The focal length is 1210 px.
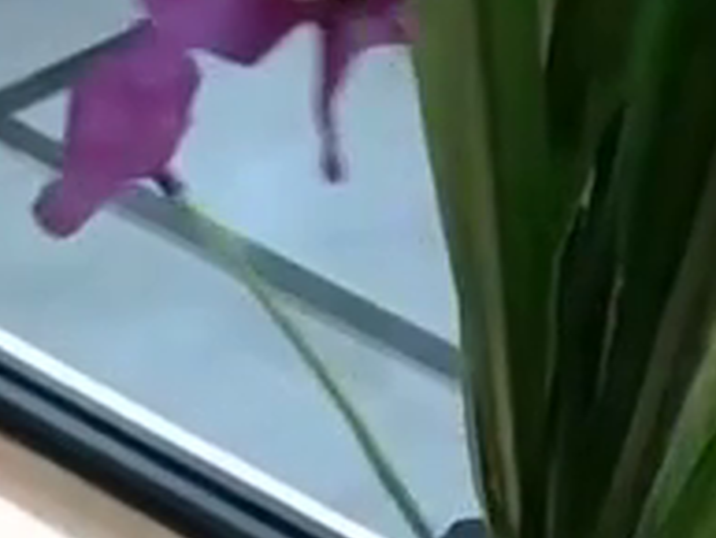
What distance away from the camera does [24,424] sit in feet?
1.427

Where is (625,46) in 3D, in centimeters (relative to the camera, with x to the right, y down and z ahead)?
(1.7, -1.4, 7.4)

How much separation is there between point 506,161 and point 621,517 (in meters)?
0.027

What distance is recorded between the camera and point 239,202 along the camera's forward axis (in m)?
2.101

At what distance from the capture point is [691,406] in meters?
0.081

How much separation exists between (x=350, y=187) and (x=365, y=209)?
6.4 centimetres

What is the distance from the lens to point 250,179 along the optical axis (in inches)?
85.05

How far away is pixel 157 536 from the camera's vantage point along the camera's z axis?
41.4 centimetres

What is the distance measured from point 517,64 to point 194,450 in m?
0.371

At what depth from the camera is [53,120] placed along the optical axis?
2.180 meters

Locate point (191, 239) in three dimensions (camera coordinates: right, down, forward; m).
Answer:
(-0.264, -0.045, 1.980)

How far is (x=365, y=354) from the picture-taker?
6.044 ft

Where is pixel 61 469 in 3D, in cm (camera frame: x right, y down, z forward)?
(-10.4, 7.1, 43.1)

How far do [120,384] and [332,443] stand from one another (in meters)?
0.304

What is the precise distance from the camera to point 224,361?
1773 mm

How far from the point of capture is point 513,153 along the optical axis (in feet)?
0.249
